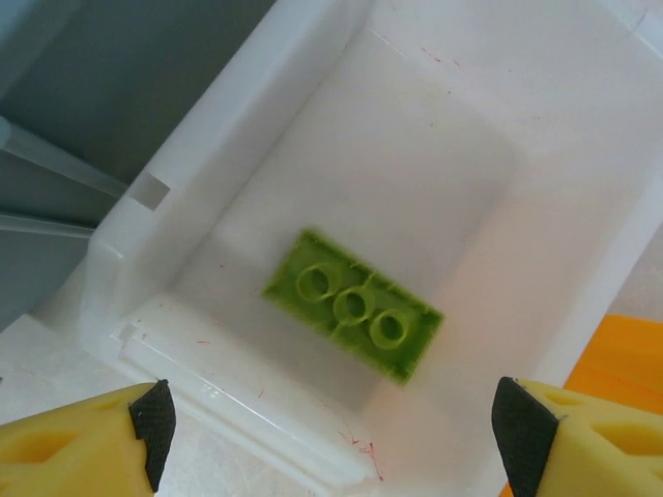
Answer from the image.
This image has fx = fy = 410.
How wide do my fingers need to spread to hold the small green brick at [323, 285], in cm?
3.2 centimeters
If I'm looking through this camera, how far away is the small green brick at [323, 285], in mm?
158 millimeters
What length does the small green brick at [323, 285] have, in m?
0.066 meters
